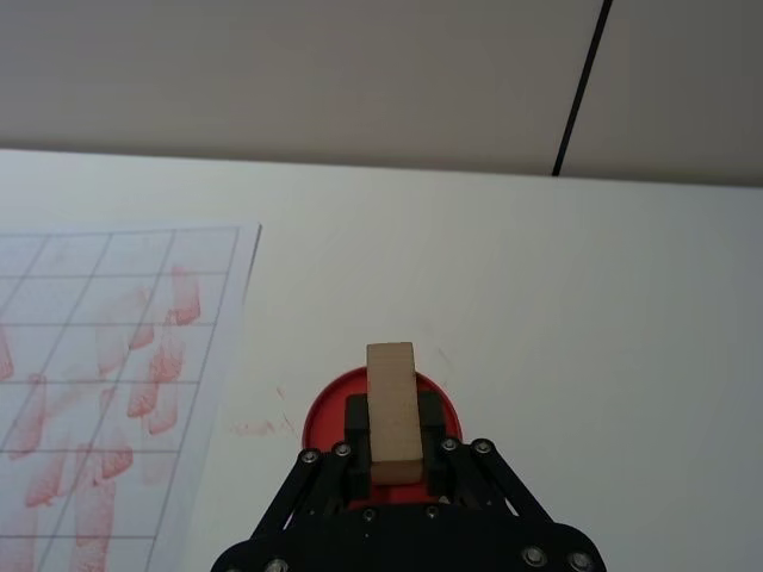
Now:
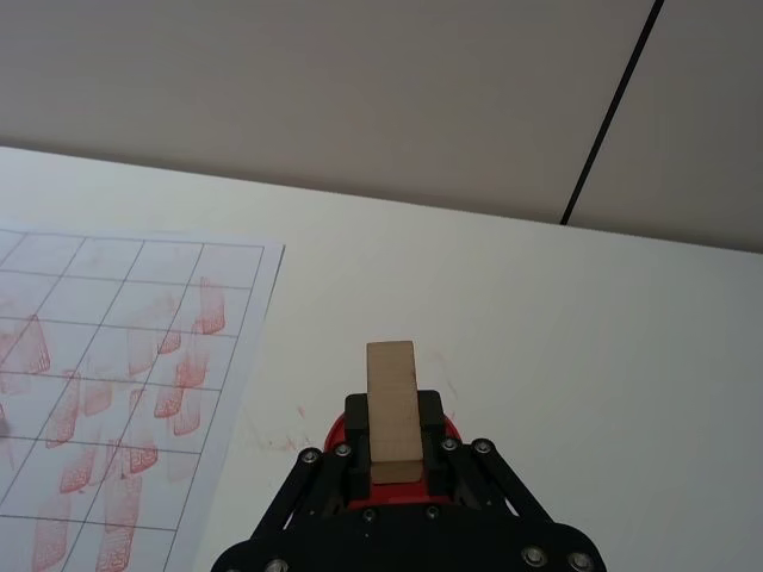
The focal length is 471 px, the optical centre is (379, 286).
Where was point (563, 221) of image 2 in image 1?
[554, 171]
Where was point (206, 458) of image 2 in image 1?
[185, 456]
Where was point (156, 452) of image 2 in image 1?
[131, 454]
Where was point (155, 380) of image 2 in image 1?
[127, 378]
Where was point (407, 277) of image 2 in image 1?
[393, 246]
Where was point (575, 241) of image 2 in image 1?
[572, 193]
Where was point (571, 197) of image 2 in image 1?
[560, 145]
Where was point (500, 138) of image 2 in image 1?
[481, 87]
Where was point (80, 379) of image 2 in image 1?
[46, 383]
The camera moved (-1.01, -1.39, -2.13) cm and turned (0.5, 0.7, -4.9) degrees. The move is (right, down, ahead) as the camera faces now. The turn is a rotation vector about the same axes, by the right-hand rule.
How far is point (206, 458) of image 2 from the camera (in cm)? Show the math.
Match in image 1: (185, 456)
Lens distortion: small
Corrected for the turn = (185, 456) rotated by (-0.5, -0.7, 4.9) degrees = (163, 444)
Parallax in x = 163 − 206 = -43 px
Pixels from centre = 163 − 379 = -216 px
Depth = (focal length × move right − pixels from centre × move ahead) ÷ parallax = (471 × (-1.01) − (-216) × (-2.13)) ÷ (-43) = (-475.71 − 460.08) ÷ (-43) = -935.79 ÷ (-43) = 21.8 cm
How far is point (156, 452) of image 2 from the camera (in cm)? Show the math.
Match in image 1: (131, 454)
Lens distortion: small
Corrected for the turn = (131, 454) rotated by (-0.5, -0.7, 4.9) degrees = (109, 438)
Parallax in x = 109 − 156 = -47 px
Pixels from centre = 109 − 379 = -270 px
Depth = (focal length × move right − pixels from centre × move ahead) ÷ parallax = (471 × (-1.01) − (-270) × (-2.13)) ÷ (-47) = (-475.71 − 575.1) ÷ (-47) = -1050.81 ÷ (-47) = 22.4 cm
